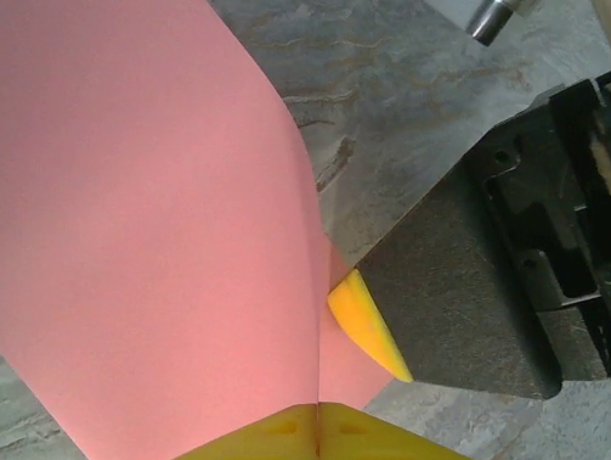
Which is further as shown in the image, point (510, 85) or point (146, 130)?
point (510, 85)

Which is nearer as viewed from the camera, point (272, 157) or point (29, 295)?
point (29, 295)

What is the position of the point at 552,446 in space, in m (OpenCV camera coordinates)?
(0.104, 0.091, 0.196)

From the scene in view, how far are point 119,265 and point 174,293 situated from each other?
0.018m

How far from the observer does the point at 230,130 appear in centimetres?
15.7

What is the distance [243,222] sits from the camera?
15.5cm

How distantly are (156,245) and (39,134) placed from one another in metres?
0.044

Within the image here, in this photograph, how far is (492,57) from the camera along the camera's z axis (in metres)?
0.208

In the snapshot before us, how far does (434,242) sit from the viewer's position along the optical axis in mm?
111

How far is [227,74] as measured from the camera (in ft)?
0.522

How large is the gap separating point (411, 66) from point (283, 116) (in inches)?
2.39

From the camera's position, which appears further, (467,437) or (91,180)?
(467,437)

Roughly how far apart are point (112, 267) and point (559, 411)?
18.9 cm

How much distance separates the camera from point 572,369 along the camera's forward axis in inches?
4.37

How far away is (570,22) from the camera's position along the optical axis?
0.232m

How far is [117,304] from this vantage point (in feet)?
0.448

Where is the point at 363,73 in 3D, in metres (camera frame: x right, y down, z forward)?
(0.022, -0.058, 0.180)
